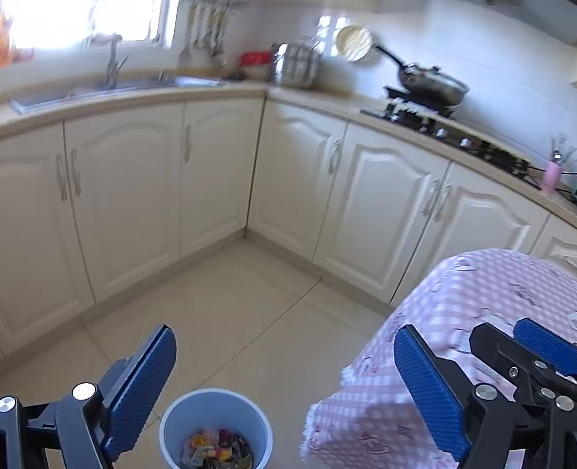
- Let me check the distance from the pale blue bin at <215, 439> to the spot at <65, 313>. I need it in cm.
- 66.1 cm
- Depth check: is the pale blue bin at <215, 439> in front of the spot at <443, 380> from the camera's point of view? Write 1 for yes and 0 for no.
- 0
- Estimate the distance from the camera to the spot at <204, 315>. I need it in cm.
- 115.9 cm
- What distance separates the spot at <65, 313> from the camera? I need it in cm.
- 84.6 cm
